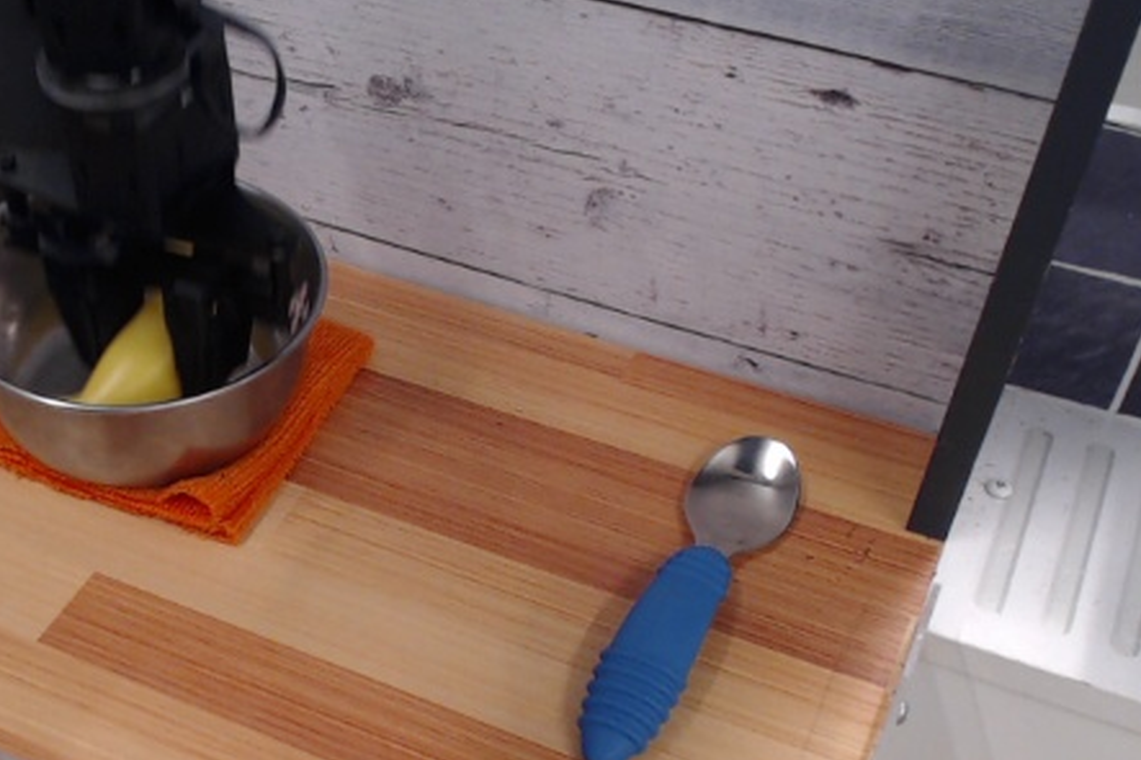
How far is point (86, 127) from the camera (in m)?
0.42
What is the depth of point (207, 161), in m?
0.45
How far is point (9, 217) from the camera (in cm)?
47.1
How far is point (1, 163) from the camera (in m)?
0.46
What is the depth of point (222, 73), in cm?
43.8
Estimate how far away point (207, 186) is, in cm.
44.5
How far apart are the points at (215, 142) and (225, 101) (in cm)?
1.2
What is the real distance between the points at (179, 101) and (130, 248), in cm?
5.1
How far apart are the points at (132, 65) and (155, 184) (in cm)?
3.5
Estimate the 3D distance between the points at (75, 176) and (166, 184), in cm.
2.6
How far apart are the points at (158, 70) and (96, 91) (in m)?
0.02
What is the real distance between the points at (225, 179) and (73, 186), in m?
0.04
